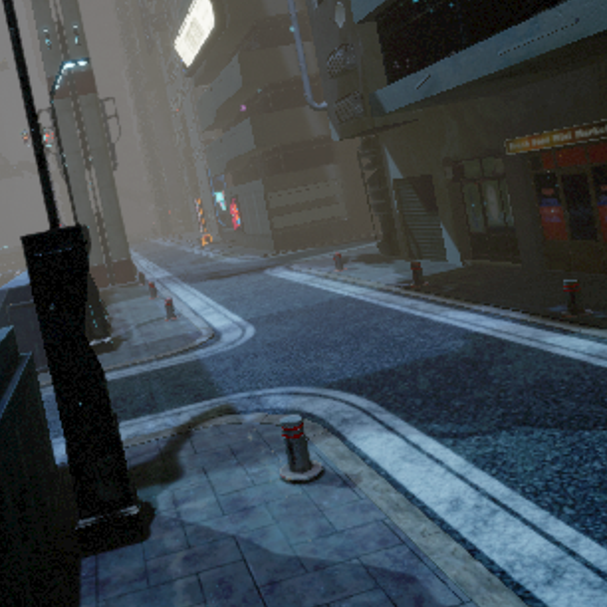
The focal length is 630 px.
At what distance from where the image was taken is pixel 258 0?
28.6m

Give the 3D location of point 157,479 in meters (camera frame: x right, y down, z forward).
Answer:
(-1.72, 2.00, 7.41)

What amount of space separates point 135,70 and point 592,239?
69.5 meters

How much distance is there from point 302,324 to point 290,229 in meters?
16.8

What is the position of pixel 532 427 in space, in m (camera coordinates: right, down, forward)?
(2.32, 1.25, 7.45)

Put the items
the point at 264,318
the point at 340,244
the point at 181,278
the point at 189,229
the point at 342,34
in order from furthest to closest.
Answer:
1. the point at 189,229
2. the point at 340,244
3. the point at 181,278
4. the point at 342,34
5. the point at 264,318

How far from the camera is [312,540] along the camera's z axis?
229 inches

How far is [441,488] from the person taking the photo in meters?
6.41

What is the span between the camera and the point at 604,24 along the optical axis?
305 inches

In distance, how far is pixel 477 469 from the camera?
670 cm

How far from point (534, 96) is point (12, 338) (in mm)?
11270

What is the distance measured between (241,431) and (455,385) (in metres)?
2.88

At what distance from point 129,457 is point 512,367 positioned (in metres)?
5.26

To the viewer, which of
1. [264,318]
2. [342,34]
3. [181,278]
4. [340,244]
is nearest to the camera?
[264,318]

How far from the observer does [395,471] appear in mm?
6927

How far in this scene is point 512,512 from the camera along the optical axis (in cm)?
588

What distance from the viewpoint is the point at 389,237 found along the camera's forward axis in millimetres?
21244

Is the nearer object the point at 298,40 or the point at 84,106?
the point at 298,40

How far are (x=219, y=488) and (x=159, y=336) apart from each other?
8939 millimetres

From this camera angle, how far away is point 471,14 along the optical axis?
33.9 ft

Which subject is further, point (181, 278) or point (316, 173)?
point (316, 173)

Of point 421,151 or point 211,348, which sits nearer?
point 211,348

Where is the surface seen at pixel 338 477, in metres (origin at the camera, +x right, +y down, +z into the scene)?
(0.28, 1.73, 6.90)
